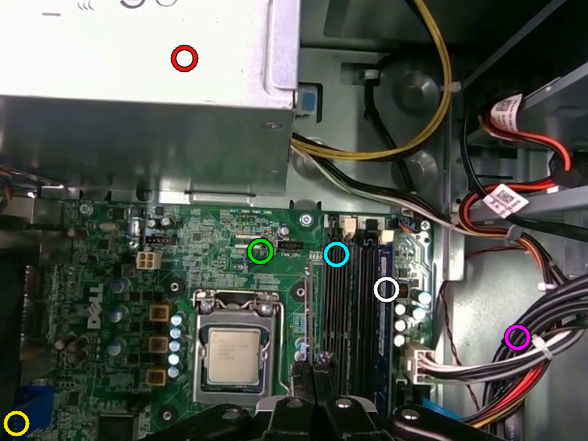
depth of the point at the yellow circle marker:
19.0 cm.
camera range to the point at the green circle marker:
23.0 cm.
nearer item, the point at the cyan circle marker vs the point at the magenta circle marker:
The point at the magenta circle marker.
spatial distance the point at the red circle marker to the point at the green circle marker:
15.0 cm.
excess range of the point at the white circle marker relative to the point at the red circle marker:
11.5 cm.
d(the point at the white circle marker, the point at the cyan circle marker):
3.6 cm.
